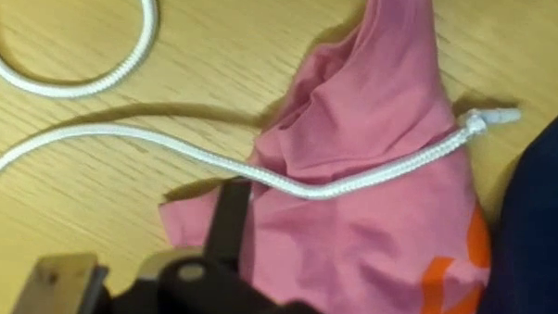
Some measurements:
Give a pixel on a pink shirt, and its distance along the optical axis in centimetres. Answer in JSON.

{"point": [366, 232], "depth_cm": 30}

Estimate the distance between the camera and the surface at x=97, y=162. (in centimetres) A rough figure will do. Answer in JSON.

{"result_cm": 32}

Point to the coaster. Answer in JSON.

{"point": null}

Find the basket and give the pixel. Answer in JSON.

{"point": null}

